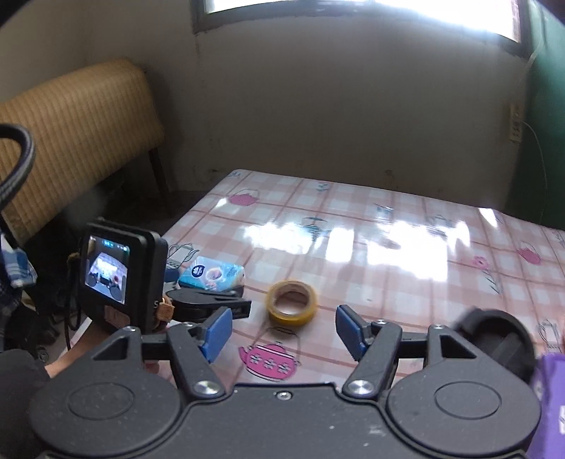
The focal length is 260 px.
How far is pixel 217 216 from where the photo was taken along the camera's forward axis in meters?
0.454

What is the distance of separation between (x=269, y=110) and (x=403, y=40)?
60.4 centimetres

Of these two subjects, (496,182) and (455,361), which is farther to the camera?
(496,182)

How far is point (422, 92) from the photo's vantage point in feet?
2.465

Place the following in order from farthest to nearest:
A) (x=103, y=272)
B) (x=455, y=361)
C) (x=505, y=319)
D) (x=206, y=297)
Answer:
(x=206, y=297) → (x=103, y=272) → (x=505, y=319) → (x=455, y=361)

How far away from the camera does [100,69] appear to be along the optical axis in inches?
24.45

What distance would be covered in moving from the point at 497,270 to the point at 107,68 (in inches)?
50.13

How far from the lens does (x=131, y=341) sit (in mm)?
73

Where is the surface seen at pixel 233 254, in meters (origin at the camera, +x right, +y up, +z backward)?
(-0.073, -0.009, -0.377)

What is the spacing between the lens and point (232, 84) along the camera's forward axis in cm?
90.2

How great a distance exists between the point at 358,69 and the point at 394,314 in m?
0.891

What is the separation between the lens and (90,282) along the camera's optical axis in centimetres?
17.0

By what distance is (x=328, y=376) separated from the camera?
234 millimetres

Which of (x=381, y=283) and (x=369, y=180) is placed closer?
(x=381, y=283)

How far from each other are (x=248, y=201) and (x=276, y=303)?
0.247 meters

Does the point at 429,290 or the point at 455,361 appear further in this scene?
the point at 429,290

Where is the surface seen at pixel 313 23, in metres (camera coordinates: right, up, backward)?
(0.104, 0.820, -0.689)

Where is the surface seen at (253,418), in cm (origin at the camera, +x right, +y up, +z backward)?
(-0.7, -3.6, -4.7)

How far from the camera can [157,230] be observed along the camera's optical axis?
1168mm

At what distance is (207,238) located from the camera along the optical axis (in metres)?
0.409

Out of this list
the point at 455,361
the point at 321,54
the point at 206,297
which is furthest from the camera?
the point at 321,54

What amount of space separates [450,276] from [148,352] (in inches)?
14.39

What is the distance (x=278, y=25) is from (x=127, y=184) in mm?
1095
